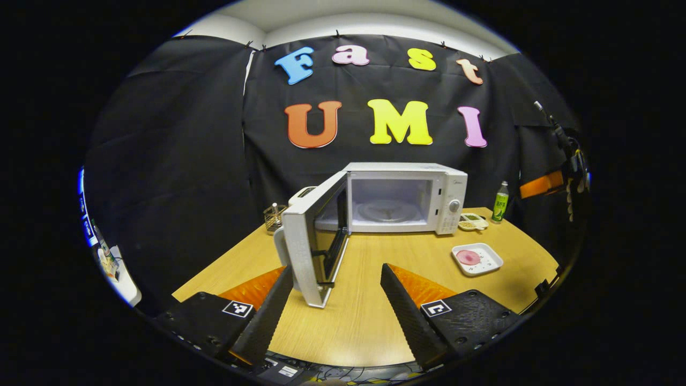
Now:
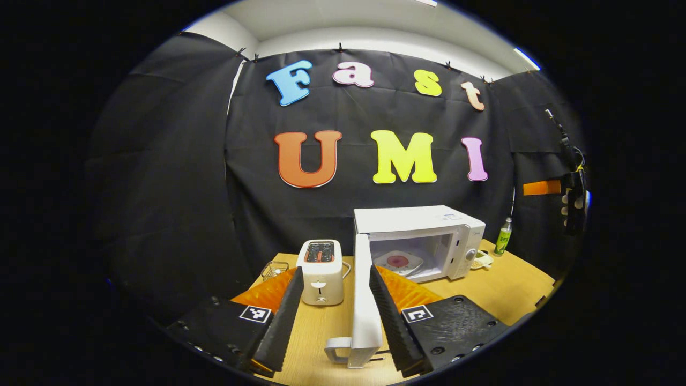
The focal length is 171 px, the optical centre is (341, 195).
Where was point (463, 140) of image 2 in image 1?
[459, 109]
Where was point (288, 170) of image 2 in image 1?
[296, 134]
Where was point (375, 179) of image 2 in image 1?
[372, 140]
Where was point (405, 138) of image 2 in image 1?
[401, 105]
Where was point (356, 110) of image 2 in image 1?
[354, 83]
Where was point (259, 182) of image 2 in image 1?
[272, 146]
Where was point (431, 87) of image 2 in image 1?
[424, 63]
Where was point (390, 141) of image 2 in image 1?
[386, 108]
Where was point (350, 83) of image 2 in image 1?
[348, 63]
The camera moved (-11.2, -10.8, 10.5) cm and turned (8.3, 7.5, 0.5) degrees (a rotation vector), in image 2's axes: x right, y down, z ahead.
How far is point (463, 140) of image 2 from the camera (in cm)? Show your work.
Same point in image 1: (459, 109)
Lens distortion: too large to triangulate
Depth by eye ≈ 73.2 cm
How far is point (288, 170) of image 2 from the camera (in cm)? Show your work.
Same point in image 1: (296, 134)
Lens distortion: too large to triangulate
Depth by eye ≈ 72.3 cm
